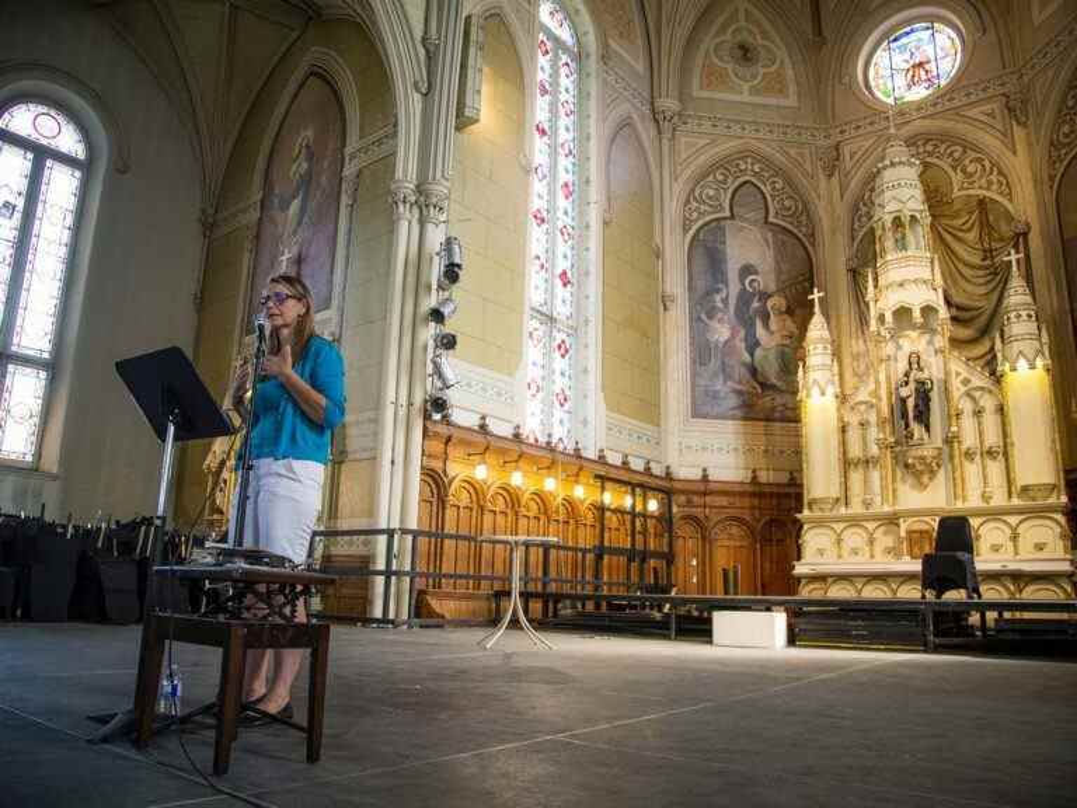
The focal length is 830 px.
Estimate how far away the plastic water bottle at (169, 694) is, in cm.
267.0
